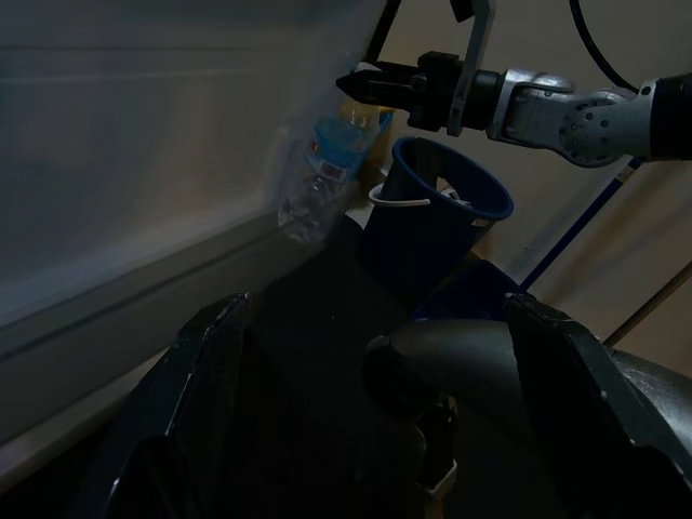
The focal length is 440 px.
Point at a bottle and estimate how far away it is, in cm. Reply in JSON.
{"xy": [332, 157], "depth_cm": 42.2}
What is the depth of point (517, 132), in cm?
35.8
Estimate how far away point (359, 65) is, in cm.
38.7
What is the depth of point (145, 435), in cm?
6.6
